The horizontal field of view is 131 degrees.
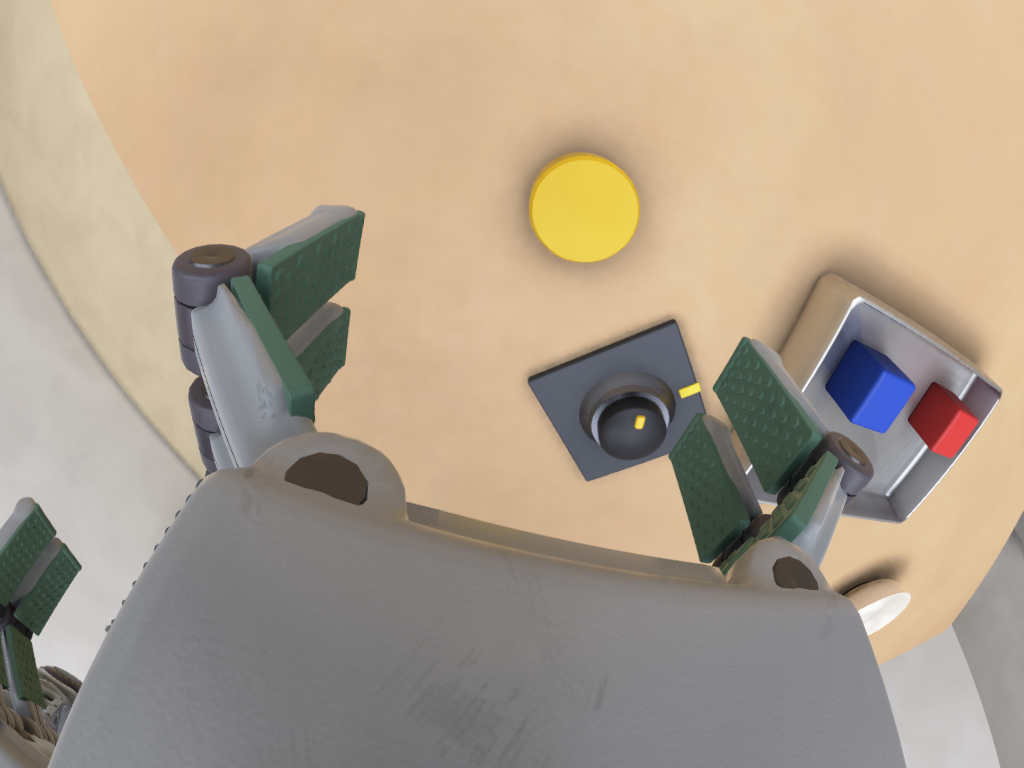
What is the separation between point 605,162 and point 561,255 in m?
0.056

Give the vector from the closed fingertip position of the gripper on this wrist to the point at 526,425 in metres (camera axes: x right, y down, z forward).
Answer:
(0.003, 0.042, 0.211)

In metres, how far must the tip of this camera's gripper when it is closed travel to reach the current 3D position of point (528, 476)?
0.257

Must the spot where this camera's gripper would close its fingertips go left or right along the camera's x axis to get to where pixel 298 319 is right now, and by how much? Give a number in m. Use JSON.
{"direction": "left", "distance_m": 0.054}

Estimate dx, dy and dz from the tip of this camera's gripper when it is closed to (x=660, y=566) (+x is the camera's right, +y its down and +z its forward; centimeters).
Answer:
(0.9, 3.2, -8.1)

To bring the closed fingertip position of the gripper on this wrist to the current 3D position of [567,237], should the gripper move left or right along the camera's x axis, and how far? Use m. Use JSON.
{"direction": "right", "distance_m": 0.022}

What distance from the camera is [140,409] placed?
1.469 m

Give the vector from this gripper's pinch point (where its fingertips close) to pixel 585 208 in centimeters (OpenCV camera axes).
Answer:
(3.0, -8.1, 9.0)

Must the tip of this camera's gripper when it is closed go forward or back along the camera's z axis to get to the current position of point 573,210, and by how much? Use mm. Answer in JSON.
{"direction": "forward", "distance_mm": 91}

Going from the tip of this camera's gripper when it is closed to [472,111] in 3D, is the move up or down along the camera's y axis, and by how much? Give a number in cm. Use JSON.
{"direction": "up", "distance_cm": 14.2}

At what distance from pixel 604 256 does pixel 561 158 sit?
5.9cm

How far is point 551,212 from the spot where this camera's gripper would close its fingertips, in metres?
0.122

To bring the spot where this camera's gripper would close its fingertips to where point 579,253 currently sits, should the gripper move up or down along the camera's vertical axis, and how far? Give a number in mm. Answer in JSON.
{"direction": "up", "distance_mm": 60}

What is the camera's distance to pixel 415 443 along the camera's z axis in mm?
358

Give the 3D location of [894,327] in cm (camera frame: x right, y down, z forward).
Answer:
(30.1, -4.5, 25.9)

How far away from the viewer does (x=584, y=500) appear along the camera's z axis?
0.383 metres

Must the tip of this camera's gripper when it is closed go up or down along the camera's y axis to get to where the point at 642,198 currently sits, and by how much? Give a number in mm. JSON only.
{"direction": "up", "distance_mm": 98}

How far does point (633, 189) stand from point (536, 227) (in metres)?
0.055

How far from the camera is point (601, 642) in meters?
0.032

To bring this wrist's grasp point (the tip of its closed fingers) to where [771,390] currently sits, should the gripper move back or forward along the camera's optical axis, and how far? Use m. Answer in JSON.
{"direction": "back", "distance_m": 0.027}
